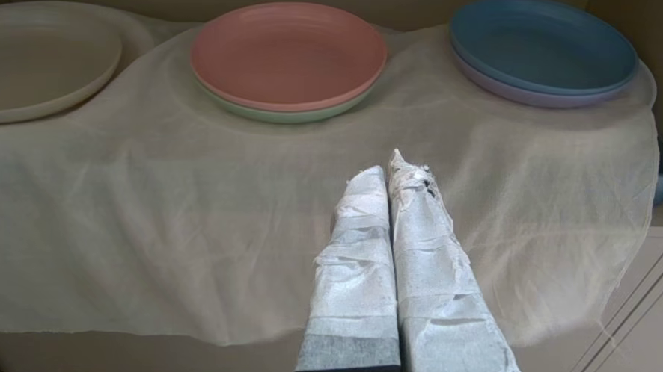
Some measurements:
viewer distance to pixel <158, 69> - 0.489m
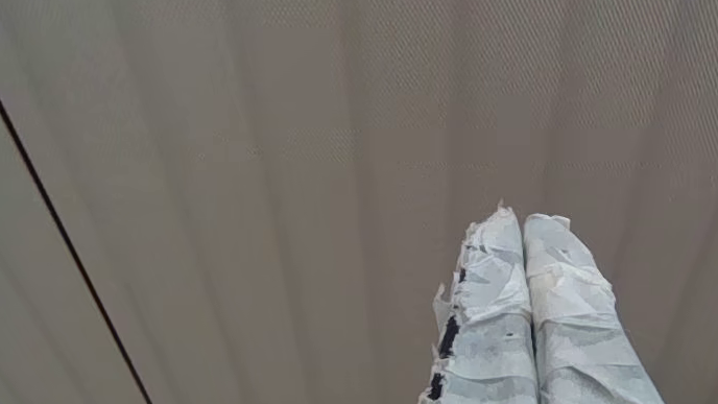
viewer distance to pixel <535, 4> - 0.274m
